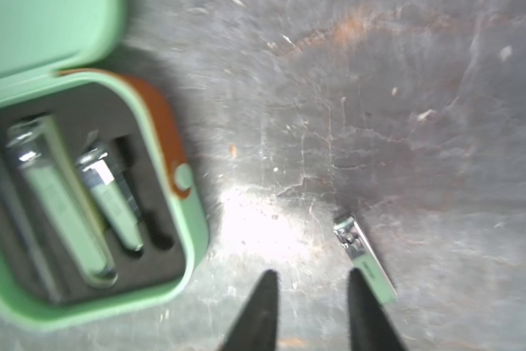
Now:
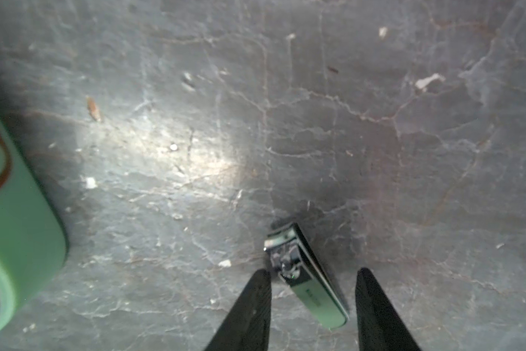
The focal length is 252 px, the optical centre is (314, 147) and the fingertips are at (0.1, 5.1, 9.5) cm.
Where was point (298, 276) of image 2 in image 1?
[357, 248]
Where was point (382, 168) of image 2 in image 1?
[405, 172]
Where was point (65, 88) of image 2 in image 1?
[219, 139]
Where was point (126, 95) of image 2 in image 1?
[252, 140]
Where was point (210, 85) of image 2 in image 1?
[298, 130]
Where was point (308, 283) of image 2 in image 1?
[364, 256]
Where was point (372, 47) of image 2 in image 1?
[390, 99]
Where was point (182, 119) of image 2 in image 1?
[281, 151]
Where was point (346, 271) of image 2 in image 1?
[389, 253]
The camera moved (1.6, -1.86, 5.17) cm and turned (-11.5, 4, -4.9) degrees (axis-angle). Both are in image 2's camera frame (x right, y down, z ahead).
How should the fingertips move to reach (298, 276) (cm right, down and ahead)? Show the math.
In image 1: (357, 248)
Lens distortion: small
Without the rotation = (357, 248) rotated by (11.5, -4, 4.9) degrees = (331, 195)
Shift in y = 195 - 276 = -81 px
Pixels from centre = 195 - 147 = 48 px
Depth = (focal length * move down - pixels from centre * move ahead) / shift = (252 * (-1.86) - 48 * 5.17) / (-81) = (-468.72 - 248.16) / (-81) = -716.88 / (-81) = 8.9 cm
Right of the camera ≈ -0.5 cm
Down from the camera ≈ 4.2 cm
From the fingertips = (right, down, depth) - fingertips = (-0.5, 4.2, 8.9) - (0.1, 5.1, 9.5) = (-0.6, -0.9, -0.6) cm
Would the fingertips close on that exact spot? maybe
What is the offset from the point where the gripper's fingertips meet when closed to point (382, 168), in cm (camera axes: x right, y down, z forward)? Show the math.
In image 1: (405, 172)
Lens distortion: small
Without the rotation = (405, 172) rotated by (11.5, -4, 4.9) degrees = (385, 128)
Shift in y = 128 - 168 = -40 px
Pixels from centre = 128 - 147 = -19 px
Depth = (focal length * move down - pixels from centre * move ahead) / shift = (252 * (-1.86) - (-19) * 5.17) / (-40) = (-468.72 - (-98.23)) / (-40) = -370.49 / (-40) = 9.3 cm
Right of the camera = (x - centre x) * depth / focal length = (382 - 314) * 9.3 / 252 = 2.5 cm
Down from the camera = (y - centre y) * depth / focal length = (168 - 147) * 9.3 / 252 = 0.8 cm
From the fingertips = (right, down, depth) - fingertips = (2.5, 0.8, 9.3) - (0.1, 5.1, 9.5) = (2.4, -4.3, -0.2) cm
Would the fingertips close on that exact spot? no
